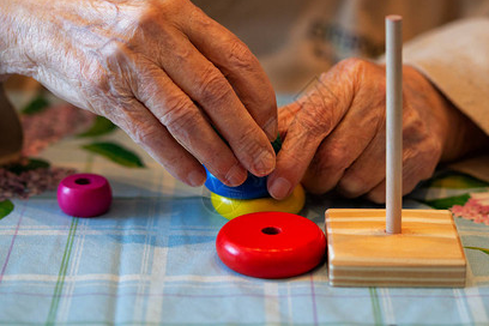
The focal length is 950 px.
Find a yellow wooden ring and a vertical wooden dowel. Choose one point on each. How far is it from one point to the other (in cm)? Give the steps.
Yellow wooden ring: at (258, 204), depth ≈ 58.6 cm
Vertical wooden dowel: at (392, 124), depth ≈ 52.4 cm
Offset in the image plane ≈ 8.9 cm
Depth offset = 58.6 − 52.4 = 6.2 cm
Straight-line distance = √(offset in the image plane² + depth offset²) = √(8.9² + 6.2²) = 10.8 cm
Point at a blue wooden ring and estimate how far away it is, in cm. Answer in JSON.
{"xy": [239, 191], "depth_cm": 58.3}
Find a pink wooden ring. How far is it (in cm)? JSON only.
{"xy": [84, 194], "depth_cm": 58.6}
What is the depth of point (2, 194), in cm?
62.3
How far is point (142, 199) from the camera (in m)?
0.62
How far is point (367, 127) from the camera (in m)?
0.60
